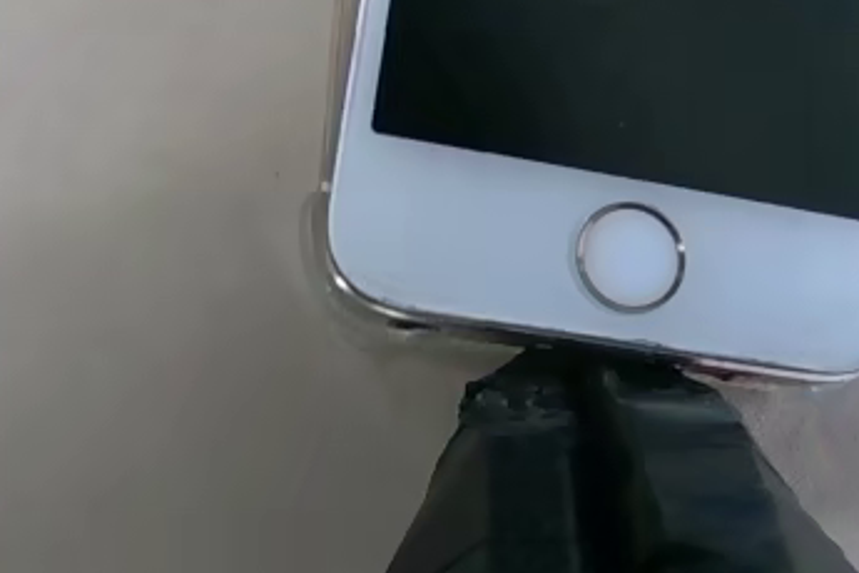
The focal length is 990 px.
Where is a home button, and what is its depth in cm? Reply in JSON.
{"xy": [631, 250], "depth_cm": 9.2}
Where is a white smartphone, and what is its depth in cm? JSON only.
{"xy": [621, 98], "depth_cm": 9.3}
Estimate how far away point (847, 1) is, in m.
0.101
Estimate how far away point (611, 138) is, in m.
0.093
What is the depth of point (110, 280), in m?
0.091
